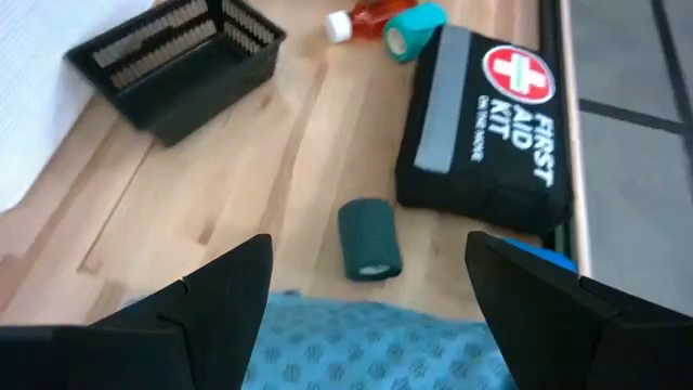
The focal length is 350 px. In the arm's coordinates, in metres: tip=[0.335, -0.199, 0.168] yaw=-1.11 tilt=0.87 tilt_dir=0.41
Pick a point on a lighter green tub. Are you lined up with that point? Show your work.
Lighter green tub: at (414, 29)
Going straight down, the gripper lands at: (351, 318)
Gap right in the image: about 0.063 m
Gap up in the image: about 0.273 m
Image right, in the arm's axes = (cos(yaw), sin(yaw)) = (cos(-1.11), sin(-1.11)) = (0.445, -0.896)
Image up, in the arm's axes = (-sin(yaw), cos(yaw)) = (0.896, 0.445)
Move = gap right * image right + gap up * image up = 0.063 * (0.445, -0.896) + 0.273 * (0.896, 0.445) = (0.273, 0.065) m
New position = tip + move = (0.335, -0.199) + (0.273, 0.065) = (0.608, -0.134) m
Distance to move = sqrt(0.273^2 + 0.065^2) = 0.281 m
Lined up (within 0.02 m)? 0.281 >= 0.02, so no
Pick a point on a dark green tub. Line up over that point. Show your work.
Dark green tub: at (368, 238)
Going straight down, the gripper lands at: (351, 318)
Gap right in the image: about 0.014 m
Gap up in the image: about 0.057 m
Image right, in the arm's axes = (cos(yaw), sin(yaw)) = (cos(-1.11), sin(-1.11)) = (0.445, -0.896)
Image up, in the arm's axes = (-sin(yaw), cos(yaw)) = (0.896, 0.445)
Move = gap right * image right + gap up * image up = 0.014 * (0.445, -0.896) + 0.057 * (0.896, 0.445) = (0.057, 0.013) m
New position = tip + move = (0.335, -0.199) + (0.057, 0.013) = (0.392, -0.186) m
Distance to move = sqrt(0.057^2 + 0.013^2) = 0.058 m
Already lined up (within 0.02 m)? 0.058 >= 0.02, so no
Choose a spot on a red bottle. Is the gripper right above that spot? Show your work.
Red bottle: at (368, 18)
Going straight down, the gripper lands at: (351, 318)
Gap right in the image: about 0.021 m
Gap up in the image: about 0.315 m
Image right, in the arm's axes = (cos(yaw), sin(yaw)) = (cos(-1.11), sin(-1.11)) = (0.445, -0.896)
Image up, in the arm's axes = (-sin(yaw), cos(yaw)) = (0.896, 0.445)
Move = gap right * image right + gap up * image up = 0.021 * (0.445, -0.896) + 0.315 * (0.896, 0.445) = (0.292, 0.121) m
New position = tip + move = (0.335, -0.199) + (0.292, 0.121) = (0.627, -0.078) m
Distance to move = sqrt(0.292^2 + 0.121^2) = 0.316 m
Lined up (within 0.02 m)? 0.316 >= 0.02, so no
